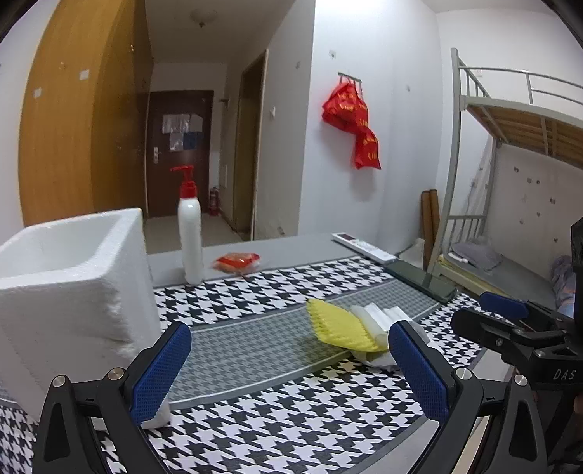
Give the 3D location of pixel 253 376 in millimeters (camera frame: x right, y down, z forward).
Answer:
(-41, 148, 223)

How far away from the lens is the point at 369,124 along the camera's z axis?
1.530 m

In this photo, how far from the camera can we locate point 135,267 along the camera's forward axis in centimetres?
17.1

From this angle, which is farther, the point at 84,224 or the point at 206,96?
the point at 206,96

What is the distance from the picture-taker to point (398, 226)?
2.026 m

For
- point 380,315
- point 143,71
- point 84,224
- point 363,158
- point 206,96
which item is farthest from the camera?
point 206,96

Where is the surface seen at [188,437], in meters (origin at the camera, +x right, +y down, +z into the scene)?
(-0.090, 0.173, 0.139)

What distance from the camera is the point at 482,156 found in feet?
5.230

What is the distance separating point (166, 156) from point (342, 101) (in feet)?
9.772

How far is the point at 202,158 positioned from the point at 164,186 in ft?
2.459

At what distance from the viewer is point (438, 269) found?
1.308 meters

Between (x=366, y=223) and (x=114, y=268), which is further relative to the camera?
(x=366, y=223)

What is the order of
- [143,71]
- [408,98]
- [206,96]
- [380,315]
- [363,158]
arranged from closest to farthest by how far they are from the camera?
[380,315], [363,158], [408,98], [143,71], [206,96]

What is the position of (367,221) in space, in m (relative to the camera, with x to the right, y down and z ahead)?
(0.592, -0.126, 1.805)

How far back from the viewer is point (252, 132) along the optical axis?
2609 millimetres

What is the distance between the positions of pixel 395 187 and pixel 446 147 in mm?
895

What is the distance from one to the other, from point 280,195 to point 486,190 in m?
1.870

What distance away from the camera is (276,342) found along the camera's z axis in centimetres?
27.7

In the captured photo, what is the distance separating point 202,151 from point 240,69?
4.872ft

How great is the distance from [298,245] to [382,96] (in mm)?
1586

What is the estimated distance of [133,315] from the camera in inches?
5.26

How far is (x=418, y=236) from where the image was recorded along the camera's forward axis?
7.356 ft

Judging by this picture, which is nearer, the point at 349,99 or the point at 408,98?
the point at 349,99
